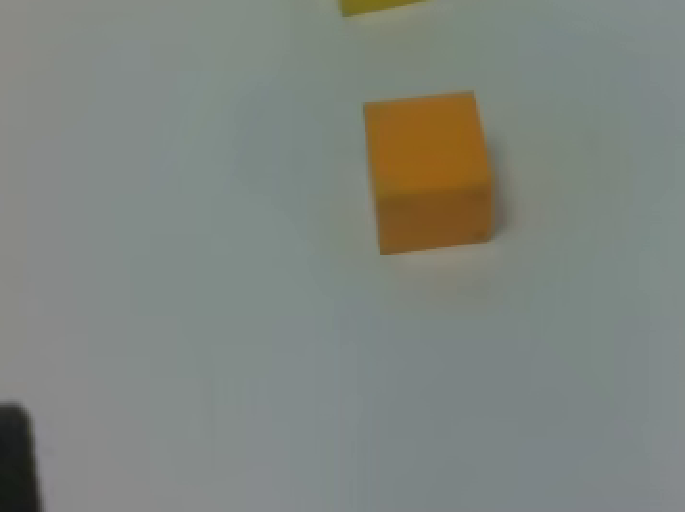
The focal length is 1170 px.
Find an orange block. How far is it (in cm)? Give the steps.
Location: (430, 181)
Opposite edges: (422, 98), (439, 245)
Span in pixels = sqrt((439 - 422)**2 + (245 - 98)**2) = 148 px
Real span ~ 5.2 cm
Distance from the camera = focal length * real span / span in pixels = 1170 * 5.2 / 148 = 41.1 cm
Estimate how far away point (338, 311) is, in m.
0.401
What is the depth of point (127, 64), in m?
0.474
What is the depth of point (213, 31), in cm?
48.5
